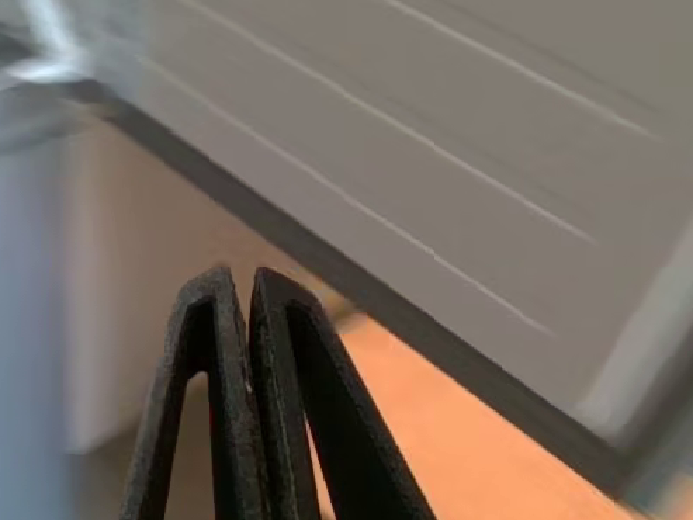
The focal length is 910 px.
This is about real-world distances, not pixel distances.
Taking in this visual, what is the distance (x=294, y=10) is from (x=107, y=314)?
573mm

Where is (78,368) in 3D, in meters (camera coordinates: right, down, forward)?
(-0.295, 0.118, 0.963)

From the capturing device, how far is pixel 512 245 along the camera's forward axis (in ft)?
1.43

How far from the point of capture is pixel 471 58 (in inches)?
16.19

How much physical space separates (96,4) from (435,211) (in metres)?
0.28

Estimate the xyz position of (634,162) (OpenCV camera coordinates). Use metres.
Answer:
(0.109, -0.037, 0.385)

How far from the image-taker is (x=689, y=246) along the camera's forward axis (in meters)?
0.38

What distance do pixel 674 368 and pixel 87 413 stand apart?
0.77m

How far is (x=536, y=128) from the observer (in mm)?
405

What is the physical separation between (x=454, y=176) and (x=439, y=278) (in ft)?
0.18

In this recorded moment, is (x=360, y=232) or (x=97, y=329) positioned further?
(x=97, y=329)

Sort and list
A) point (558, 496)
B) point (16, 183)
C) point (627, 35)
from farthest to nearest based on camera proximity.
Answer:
point (558, 496)
point (16, 183)
point (627, 35)

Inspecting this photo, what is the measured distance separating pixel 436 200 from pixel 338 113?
6.8 centimetres

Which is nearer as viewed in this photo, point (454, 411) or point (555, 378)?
point (555, 378)

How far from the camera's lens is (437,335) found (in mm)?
485

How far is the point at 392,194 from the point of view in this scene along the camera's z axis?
0.47m

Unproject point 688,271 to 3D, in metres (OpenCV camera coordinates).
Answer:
(0.130, 0.006, 0.387)

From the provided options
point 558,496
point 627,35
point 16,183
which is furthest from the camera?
point 558,496

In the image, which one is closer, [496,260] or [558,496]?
[496,260]

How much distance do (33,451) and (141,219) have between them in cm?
30.9

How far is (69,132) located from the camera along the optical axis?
30.02 inches

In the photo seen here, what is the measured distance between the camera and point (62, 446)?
102.0 centimetres

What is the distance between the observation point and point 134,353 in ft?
3.38
